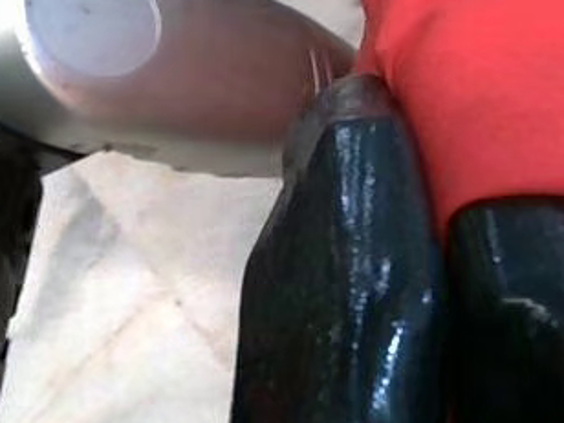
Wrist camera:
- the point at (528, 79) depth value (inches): 3
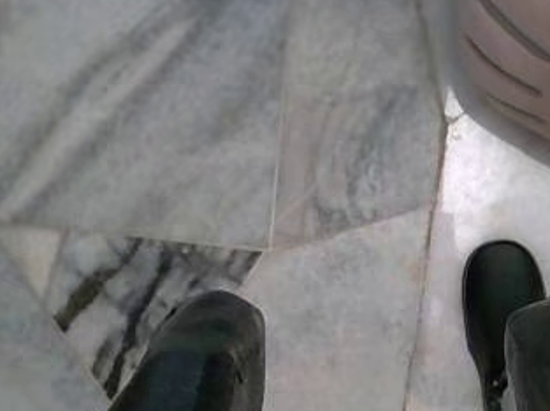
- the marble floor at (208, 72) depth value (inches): 26
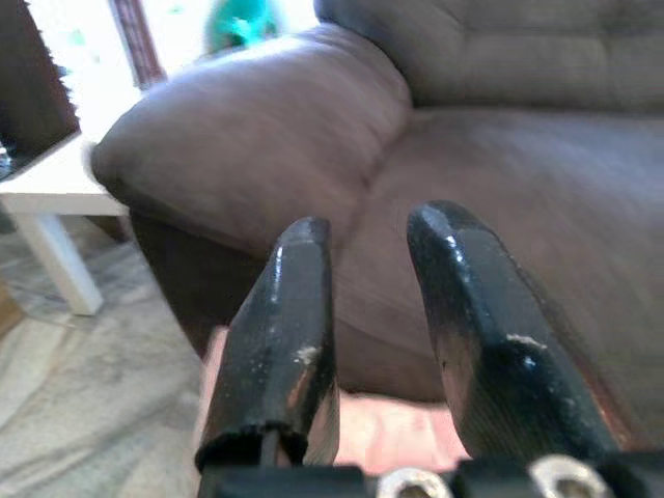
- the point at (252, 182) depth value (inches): 14
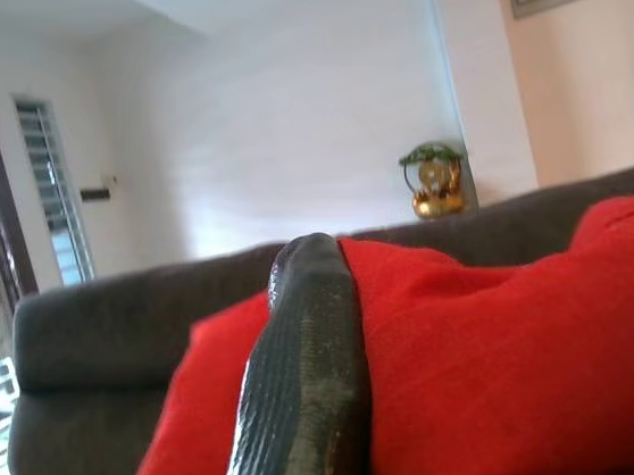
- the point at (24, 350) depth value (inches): 37
